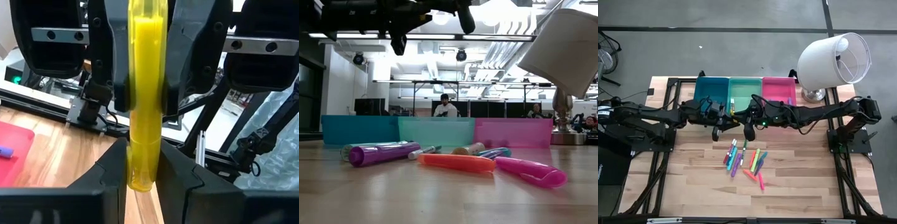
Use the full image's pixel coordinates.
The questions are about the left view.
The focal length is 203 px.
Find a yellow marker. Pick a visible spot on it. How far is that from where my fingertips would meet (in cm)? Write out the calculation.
Where the fingertips would meet: pixel (143, 149), depth ~ 11.0 cm
Yellow marker: pixel (146, 93), depth ~ 6.9 cm
Forward = object depth - fingertip depth = 6.9 - 11.0 = -4.1 cm
Right of the fingertips ~ -0.3 cm
Down from the fingertips ~ -2.6 cm
Straight-line distance = sqrt(forward**2 + right**2 + down**2) = sqrt((-4.1)**2 + (-0.3)**2 + (-2.6)**2) = 4.9 cm
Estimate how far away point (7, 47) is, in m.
0.37
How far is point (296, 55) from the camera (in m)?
0.12
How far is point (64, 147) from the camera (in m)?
0.51
